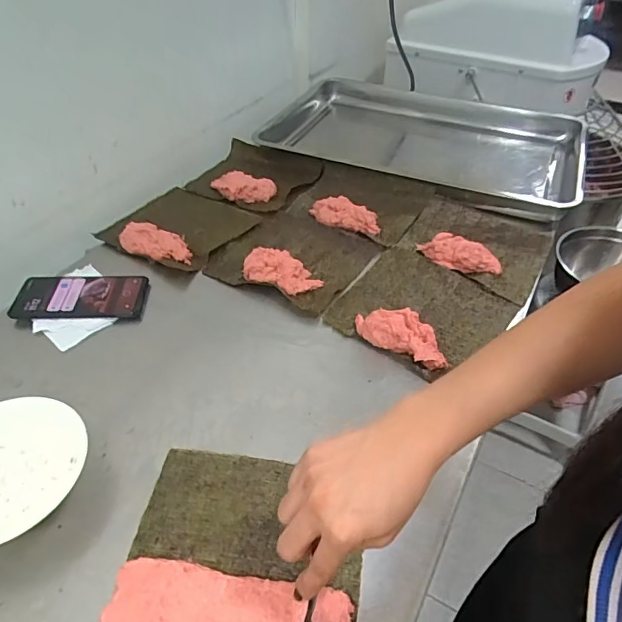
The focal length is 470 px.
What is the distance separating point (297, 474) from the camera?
1.085 feet

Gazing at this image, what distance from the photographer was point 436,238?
2.261 feet

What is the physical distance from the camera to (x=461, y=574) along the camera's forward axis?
108.7 centimetres

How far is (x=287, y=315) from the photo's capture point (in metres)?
0.616

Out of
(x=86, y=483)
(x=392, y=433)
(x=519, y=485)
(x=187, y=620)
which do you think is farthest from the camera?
(x=519, y=485)

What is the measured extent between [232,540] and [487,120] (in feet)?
3.167

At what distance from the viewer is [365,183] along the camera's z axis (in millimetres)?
822

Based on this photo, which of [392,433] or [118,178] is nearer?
[392,433]

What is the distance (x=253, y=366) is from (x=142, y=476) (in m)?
0.169

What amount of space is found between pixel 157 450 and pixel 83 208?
0.423 metres

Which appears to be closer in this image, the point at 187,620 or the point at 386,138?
the point at 187,620

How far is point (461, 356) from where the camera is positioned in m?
0.564

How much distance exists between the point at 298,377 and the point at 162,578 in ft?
0.782

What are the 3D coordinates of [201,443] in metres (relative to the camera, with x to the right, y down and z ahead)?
(-0.113, 0.137, 0.483)

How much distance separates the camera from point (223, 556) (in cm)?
40.1

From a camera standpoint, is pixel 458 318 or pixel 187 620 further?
pixel 458 318

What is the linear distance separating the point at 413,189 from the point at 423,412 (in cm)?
55.5

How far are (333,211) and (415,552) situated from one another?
1.663ft

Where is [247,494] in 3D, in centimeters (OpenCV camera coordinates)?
(-6.0, 17.4, 44.3)

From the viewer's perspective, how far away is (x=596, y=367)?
33.1cm

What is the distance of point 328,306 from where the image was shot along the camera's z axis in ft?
2.046

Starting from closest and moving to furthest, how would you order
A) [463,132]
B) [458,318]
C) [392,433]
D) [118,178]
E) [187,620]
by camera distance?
1. [392,433]
2. [187,620]
3. [458,318]
4. [118,178]
5. [463,132]

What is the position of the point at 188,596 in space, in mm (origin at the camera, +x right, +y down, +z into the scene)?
(-98, 228, 374)
